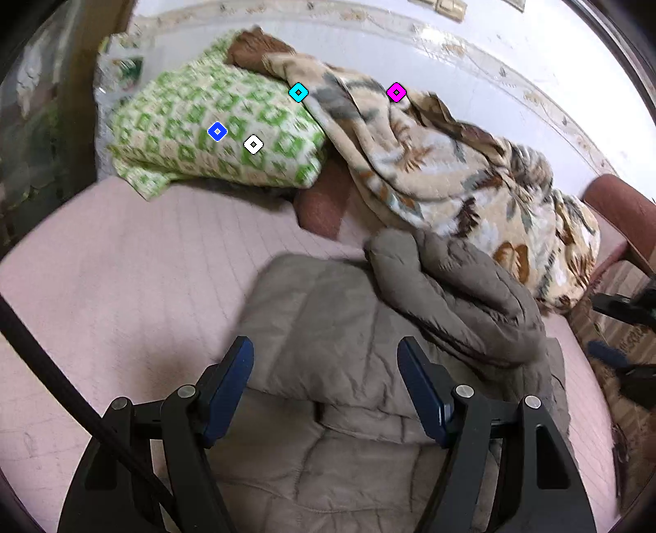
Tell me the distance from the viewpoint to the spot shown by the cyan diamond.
343mm
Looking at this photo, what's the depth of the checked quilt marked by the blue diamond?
337mm
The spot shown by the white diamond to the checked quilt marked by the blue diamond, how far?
71mm
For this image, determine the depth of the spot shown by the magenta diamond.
505mm
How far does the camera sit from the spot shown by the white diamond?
343mm
